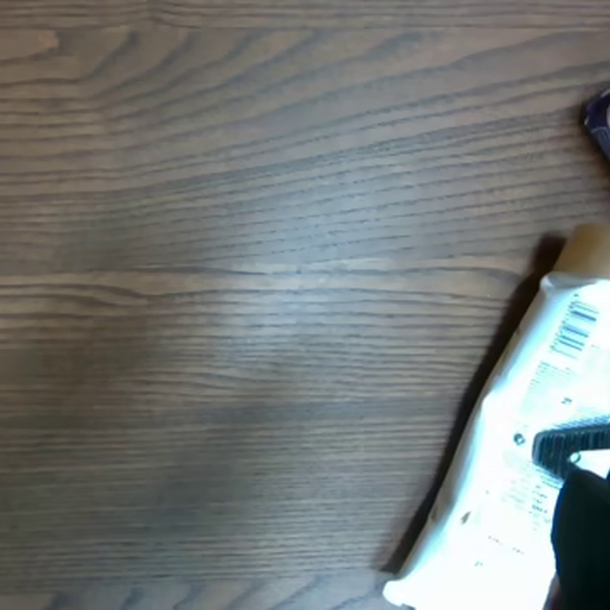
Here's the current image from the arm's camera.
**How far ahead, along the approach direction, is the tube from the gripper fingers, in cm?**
15.1 centimetres

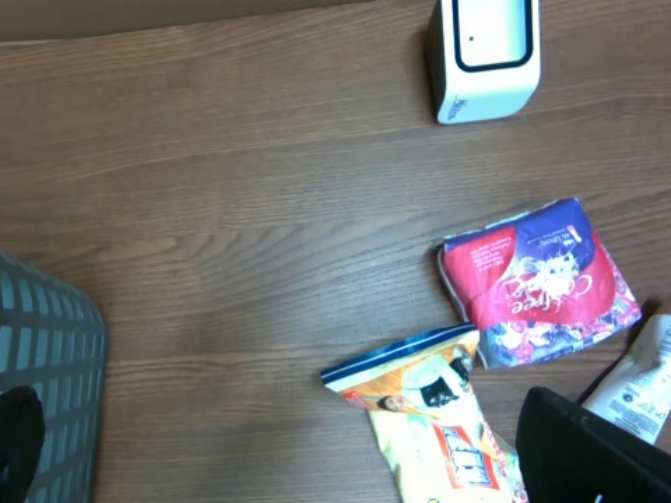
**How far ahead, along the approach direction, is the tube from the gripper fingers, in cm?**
22.6 centimetres

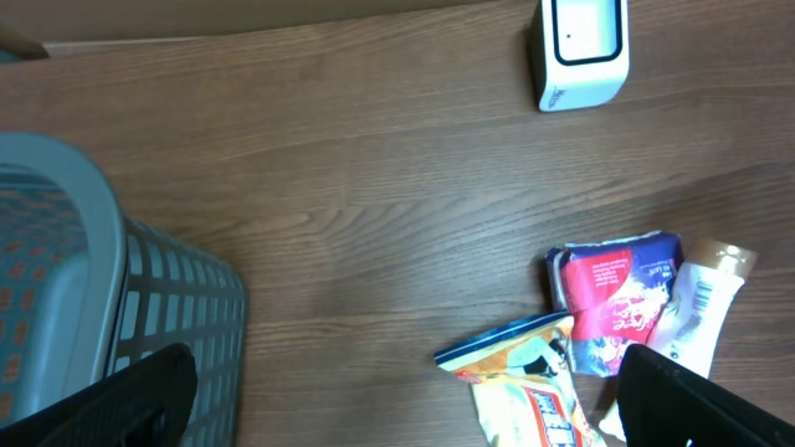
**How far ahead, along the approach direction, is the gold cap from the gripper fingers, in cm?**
23.3 centimetres

